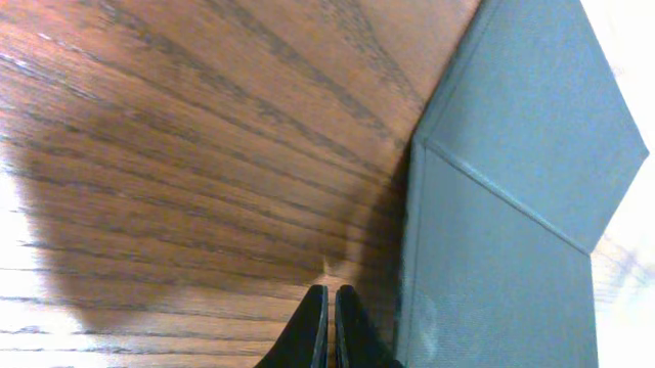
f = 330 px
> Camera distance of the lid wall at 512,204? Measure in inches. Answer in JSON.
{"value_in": 5.8}
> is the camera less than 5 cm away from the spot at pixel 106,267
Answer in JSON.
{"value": false}
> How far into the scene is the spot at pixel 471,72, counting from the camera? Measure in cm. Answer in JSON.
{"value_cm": 11.0}
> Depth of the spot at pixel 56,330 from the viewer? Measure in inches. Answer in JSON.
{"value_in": 2.8}
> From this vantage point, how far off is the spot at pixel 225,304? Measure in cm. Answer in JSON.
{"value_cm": 9.2}
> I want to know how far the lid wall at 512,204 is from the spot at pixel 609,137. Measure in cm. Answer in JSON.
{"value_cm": 9.0}
